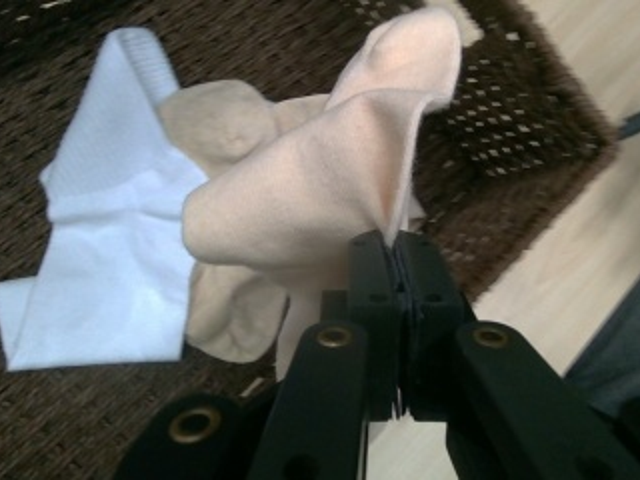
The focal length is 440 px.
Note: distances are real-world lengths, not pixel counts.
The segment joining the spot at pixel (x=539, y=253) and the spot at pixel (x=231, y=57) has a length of 0.275 metres.
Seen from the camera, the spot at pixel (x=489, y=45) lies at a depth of 0.232 metres.
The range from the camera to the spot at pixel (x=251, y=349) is 0.264 metres.
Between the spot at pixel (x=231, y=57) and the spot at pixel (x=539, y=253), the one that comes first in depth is the spot at pixel (x=231, y=57).
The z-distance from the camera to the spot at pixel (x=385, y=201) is 0.108 metres.
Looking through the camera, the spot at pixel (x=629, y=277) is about 0.366 metres away.
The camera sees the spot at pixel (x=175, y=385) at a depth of 0.259 metres.
